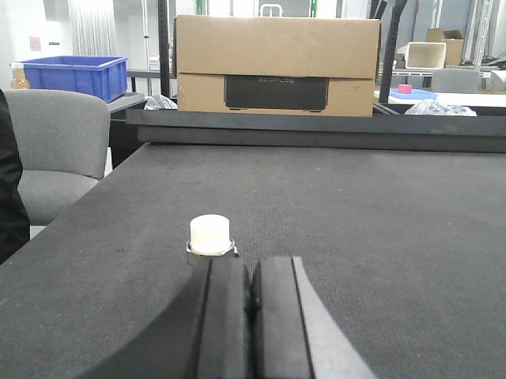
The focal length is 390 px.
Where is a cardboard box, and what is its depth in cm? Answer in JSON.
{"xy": [277, 47], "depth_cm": 85.0}
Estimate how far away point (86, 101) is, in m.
1.044
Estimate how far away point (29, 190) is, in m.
1.062
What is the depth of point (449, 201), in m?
0.609
